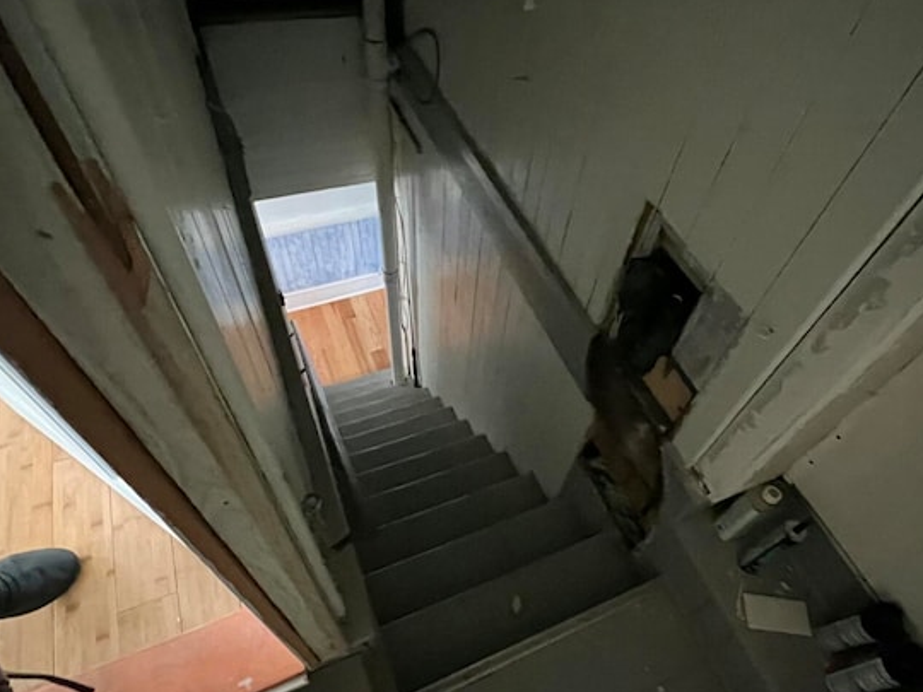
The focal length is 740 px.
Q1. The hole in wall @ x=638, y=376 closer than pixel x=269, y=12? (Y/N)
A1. Y

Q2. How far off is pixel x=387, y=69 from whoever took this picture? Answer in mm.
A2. About 1916 millimeters

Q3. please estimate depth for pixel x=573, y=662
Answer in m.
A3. About 1.313 meters

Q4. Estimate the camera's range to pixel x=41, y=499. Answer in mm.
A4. About 1490 millimeters

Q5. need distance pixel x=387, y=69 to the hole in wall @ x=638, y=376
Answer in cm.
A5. About 111.8 centimeters

